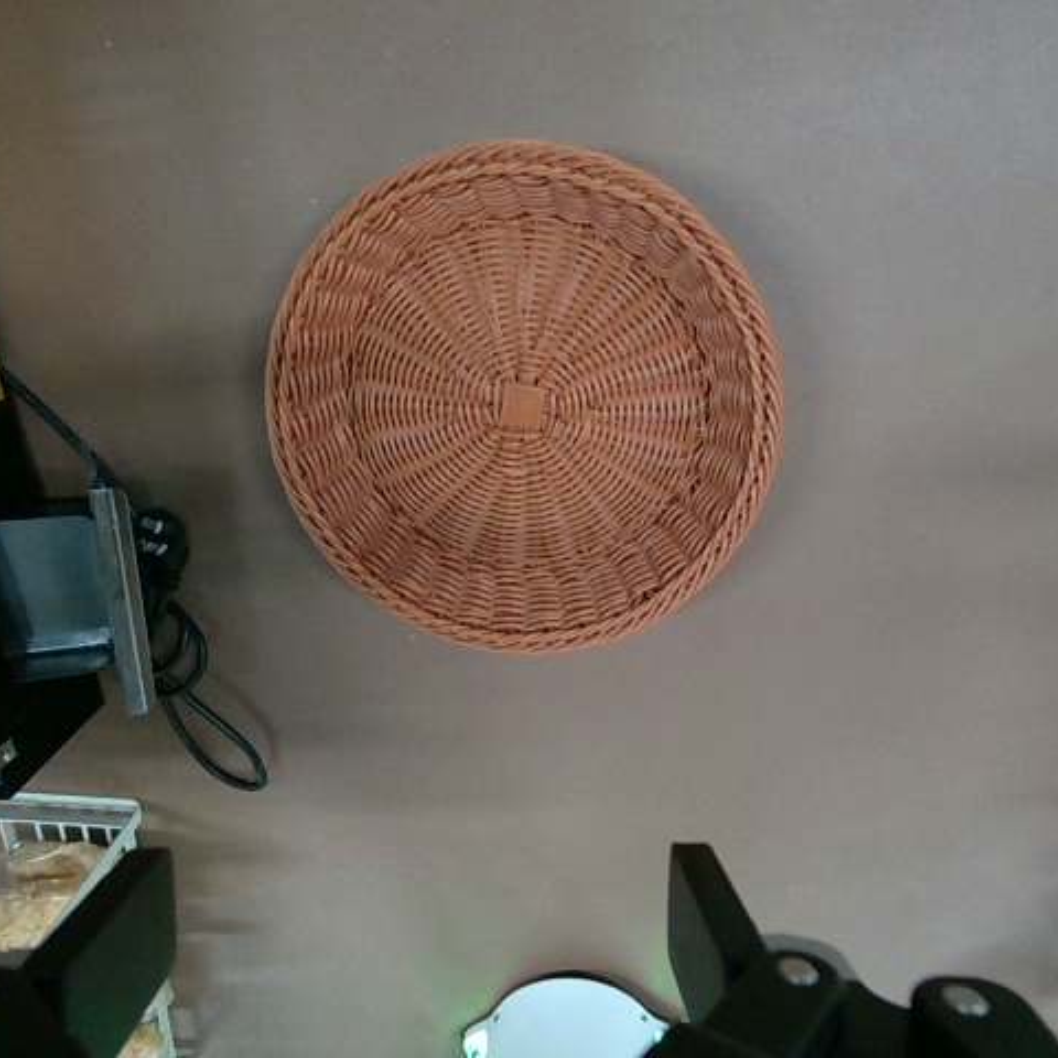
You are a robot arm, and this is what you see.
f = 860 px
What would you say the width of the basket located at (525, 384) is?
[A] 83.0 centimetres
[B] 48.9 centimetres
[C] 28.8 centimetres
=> [C]
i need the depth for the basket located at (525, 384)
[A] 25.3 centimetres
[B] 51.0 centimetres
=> [B]
